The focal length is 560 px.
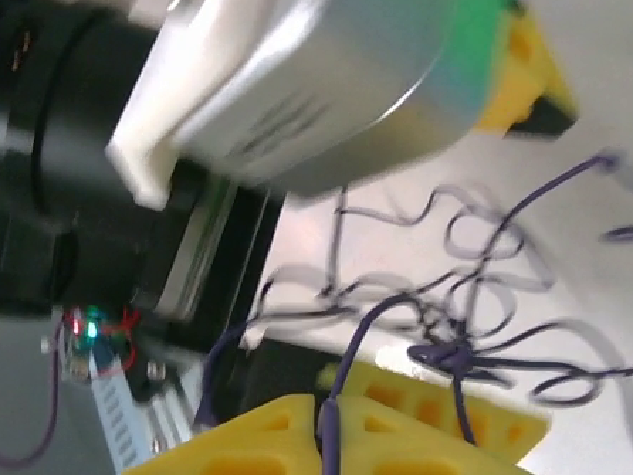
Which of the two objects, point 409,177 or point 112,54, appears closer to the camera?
point 112,54

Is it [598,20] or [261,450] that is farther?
[598,20]

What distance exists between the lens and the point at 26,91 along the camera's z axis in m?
0.12

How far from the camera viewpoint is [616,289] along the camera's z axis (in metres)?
0.23

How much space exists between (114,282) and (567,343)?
29.5 cm

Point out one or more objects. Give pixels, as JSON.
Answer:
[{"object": "knot", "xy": [446, 360]}]

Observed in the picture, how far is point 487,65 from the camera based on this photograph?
2.37 inches

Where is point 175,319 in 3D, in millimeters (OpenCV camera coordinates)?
(-30, 17, 119)

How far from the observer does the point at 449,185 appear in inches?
11.46

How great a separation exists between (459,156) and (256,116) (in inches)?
9.51

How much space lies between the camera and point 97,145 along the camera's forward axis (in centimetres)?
11.9

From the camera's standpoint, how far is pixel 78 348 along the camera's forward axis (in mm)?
421

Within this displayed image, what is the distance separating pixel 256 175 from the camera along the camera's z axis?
8.0 centimetres

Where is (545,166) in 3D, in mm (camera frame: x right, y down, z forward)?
(109, -34, 262)

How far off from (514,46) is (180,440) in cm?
32.1

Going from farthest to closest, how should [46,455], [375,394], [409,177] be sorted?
[46,455] > [409,177] > [375,394]

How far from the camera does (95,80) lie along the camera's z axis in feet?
0.39
